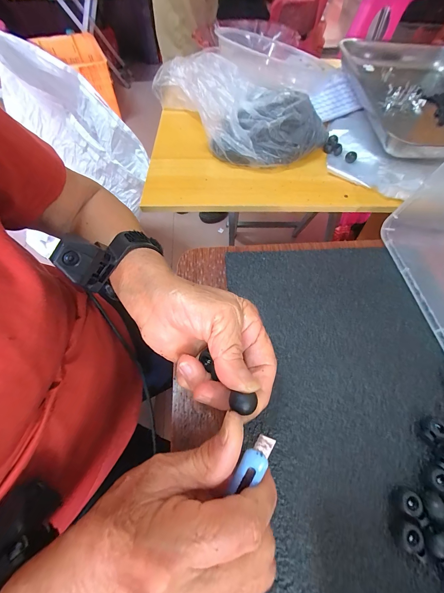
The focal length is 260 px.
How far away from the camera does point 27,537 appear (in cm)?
19.1

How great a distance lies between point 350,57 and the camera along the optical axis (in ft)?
1.678

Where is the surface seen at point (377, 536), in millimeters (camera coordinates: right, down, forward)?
(112, 171, 189)

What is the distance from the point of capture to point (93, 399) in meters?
0.272

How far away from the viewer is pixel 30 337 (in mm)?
210

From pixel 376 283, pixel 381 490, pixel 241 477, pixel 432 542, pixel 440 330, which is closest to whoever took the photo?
pixel 241 477

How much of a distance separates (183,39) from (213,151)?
0.754 metres

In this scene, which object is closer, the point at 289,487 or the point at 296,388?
the point at 289,487

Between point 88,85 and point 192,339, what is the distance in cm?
71.4

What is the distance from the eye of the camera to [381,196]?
386 millimetres

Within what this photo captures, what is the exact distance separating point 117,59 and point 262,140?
2108 millimetres

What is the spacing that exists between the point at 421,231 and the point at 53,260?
40.7 cm

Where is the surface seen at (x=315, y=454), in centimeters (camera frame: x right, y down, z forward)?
(7.7, 12.8, 21.4)

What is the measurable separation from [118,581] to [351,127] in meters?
0.616

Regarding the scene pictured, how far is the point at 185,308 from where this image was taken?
17.8 cm

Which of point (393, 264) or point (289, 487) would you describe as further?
point (393, 264)

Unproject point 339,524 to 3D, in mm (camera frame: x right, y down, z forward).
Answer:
(86, 166, 193)

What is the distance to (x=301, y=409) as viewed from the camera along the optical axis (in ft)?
0.753

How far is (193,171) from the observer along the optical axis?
0.416 metres

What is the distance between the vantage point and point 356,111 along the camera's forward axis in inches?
18.60

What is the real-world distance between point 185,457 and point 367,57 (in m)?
0.762

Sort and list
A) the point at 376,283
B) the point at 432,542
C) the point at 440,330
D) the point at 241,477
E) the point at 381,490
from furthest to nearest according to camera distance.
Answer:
the point at 376,283 → the point at 440,330 → the point at 381,490 → the point at 432,542 → the point at 241,477
